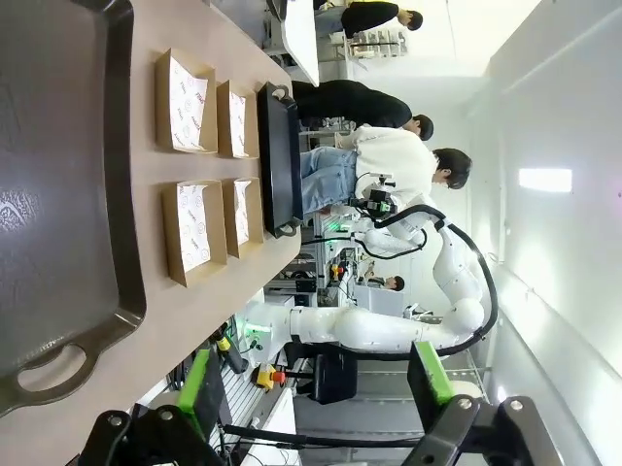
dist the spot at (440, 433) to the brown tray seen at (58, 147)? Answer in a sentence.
The real-world distance between the spot at (440, 433) and the brown tray seen at (58, 147) is approximately 36.0 cm.
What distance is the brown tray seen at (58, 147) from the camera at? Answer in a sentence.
The depth of the brown tray seen at (58, 147) is 26.7 cm.
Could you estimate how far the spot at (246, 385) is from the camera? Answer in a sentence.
The spot at (246, 385) sits 104.4 cm from the camera.
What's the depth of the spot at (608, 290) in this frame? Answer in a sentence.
The spot at (608, 290) is at a depth of 188.7 cm.
